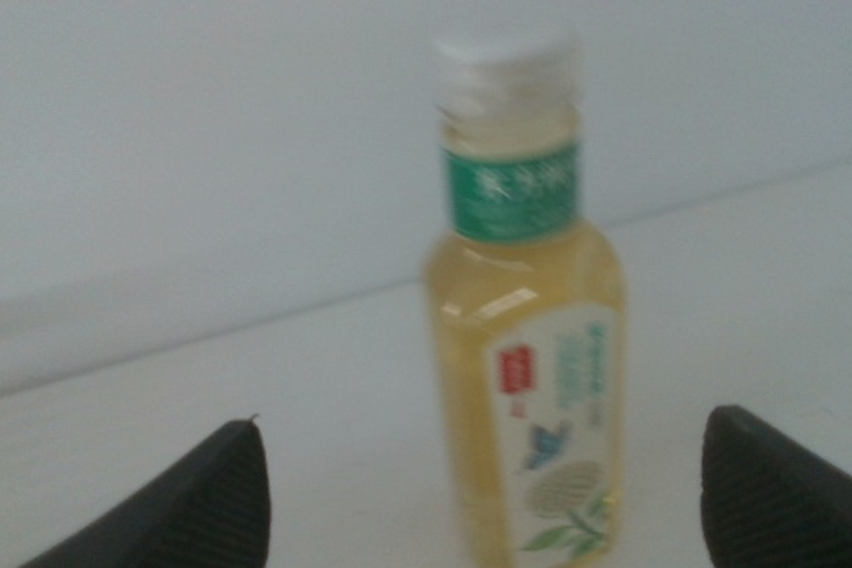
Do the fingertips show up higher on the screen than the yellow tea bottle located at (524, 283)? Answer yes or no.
No
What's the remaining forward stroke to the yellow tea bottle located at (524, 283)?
Around 3 in
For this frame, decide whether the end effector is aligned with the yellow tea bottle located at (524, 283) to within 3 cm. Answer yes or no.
Yes
